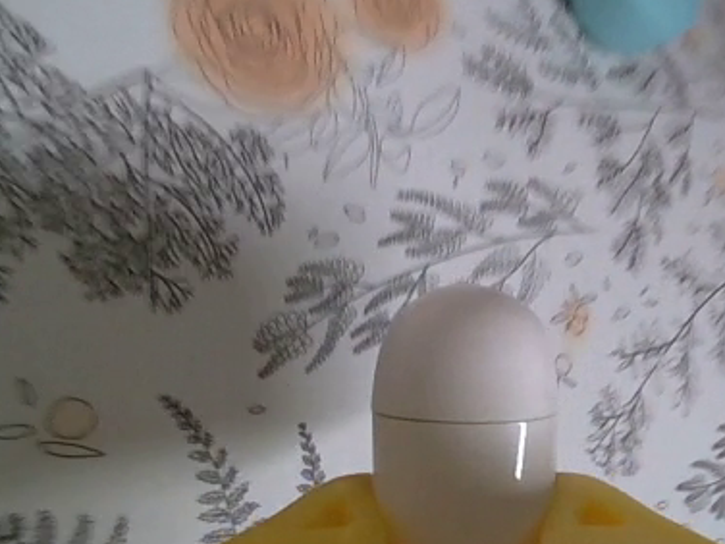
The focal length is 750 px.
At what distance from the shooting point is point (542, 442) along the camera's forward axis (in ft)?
0.27

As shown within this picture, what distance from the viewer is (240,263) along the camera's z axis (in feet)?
0.52

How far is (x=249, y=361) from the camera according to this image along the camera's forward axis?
15.4 centimetres

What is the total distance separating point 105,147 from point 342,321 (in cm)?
5.9

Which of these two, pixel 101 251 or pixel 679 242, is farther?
pixel 679 242

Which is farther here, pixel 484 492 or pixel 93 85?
pixel 93 85

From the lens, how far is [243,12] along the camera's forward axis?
168mm

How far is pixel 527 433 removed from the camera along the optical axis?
79 millimetres

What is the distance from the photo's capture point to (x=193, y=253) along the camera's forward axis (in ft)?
0.50

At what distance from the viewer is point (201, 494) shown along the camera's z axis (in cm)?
14.4

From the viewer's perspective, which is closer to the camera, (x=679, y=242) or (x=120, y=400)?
(x=120, y=400)

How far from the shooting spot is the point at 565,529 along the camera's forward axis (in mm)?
74

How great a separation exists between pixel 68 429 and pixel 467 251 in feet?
0.32

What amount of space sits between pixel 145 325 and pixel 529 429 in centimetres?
8.8

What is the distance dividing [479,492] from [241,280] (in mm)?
90

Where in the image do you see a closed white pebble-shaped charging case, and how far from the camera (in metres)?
(467, 458), 0.077 metres

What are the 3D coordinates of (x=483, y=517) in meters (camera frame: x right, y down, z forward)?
(0.013, 0.025, 0.078)

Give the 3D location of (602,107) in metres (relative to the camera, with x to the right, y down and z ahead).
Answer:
(0.075, -0.052, 0.228)
